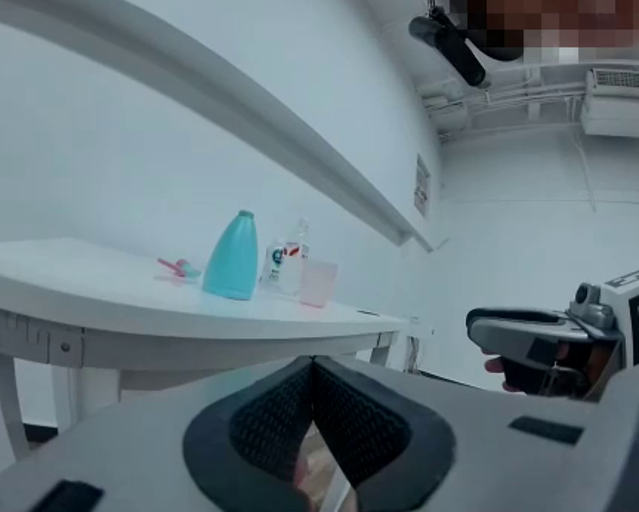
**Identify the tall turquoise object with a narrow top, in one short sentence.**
It is a turquoise bottle.

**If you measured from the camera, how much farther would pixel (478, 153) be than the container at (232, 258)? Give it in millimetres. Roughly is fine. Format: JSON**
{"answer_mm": 2090}

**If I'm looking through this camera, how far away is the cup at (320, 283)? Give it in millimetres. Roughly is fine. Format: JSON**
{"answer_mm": 472}

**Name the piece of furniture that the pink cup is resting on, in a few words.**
A white table

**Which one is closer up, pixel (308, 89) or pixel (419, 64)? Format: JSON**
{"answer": "pixel (308, 89)"}

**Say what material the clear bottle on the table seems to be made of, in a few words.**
Clear plastic

